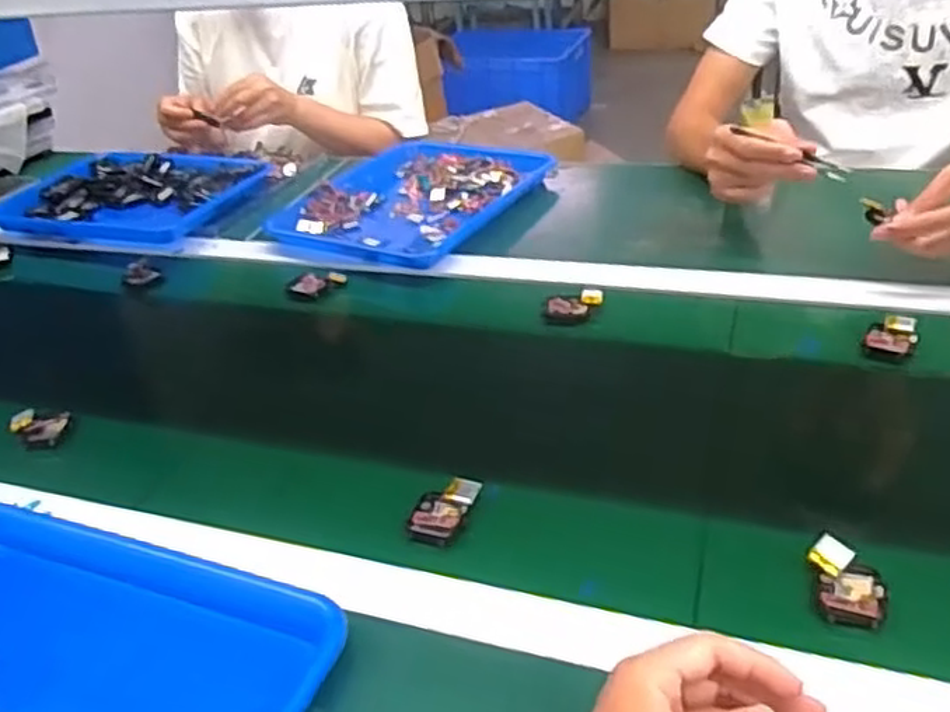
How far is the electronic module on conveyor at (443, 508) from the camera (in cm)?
61.5
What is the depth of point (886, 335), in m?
0.725
